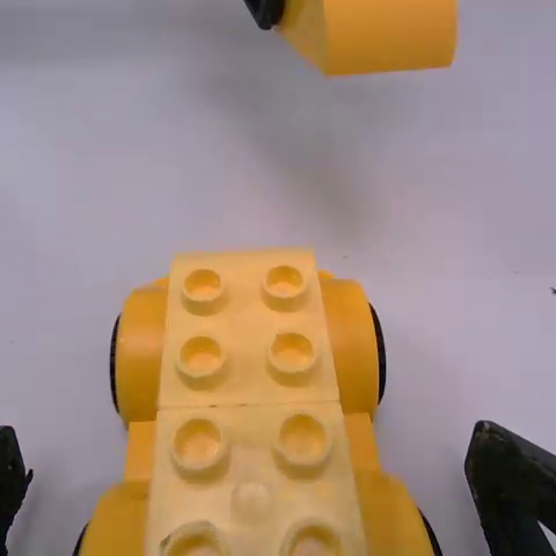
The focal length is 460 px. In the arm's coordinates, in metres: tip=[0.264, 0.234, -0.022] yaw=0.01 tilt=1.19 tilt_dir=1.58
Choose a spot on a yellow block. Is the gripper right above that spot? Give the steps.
Yellow block: pixel (342, 35)
Where the gripper would land: (245, 449)
Offset right in the picture ≈ 0.023 m
Offset up in the picture ≈ 0.073 m
Picture right, in the arm's axes = (cos(yaw), sin(yaw)) = (cos(0.01), sin(0.01)) = (1.000, 0.010)
Picture up, in the arm's axes = (-sin(yaw), cos(yaw)) = (-0.010, 1.000)
Move = offset right * picture right + offset up * picture up = 0.023 * (1.000, 0.010) + 0.073 * (-0.010, 1.000) = (0.022, 0.073) m
New position = tip + move = (0.264, 0.234) + (0.022, 0.073) = (0.286, 0.307) m
Distance to move = sqrt(0.022^2 + 0.073^2) = 0.076 m
Lined up (within 0.02 m)? 0.076 >= 0.02, so no
